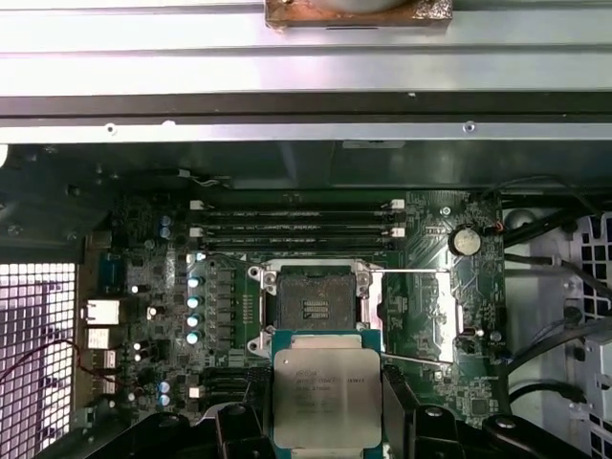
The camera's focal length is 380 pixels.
camera-to-spot at pixel x=245, y=422 distance (m) = 0.103
range to the cpu near x=325, y=396 (m) = 0.150
range to the spot at pixel x=63, y=167 (m) = 0.194
camera-to-spot at pixel x=463, y=432 distance (m) = 0.108
deeper of the spot at pixel x=581, y=367 and the spot at pixel x=99, y=127 = spot at pixel x=581, y=367
the spot at pixel x=300, y=44 depth (m) = 0.318
the spot at pixel x=334, y=214 z-depth (m) = 0.290
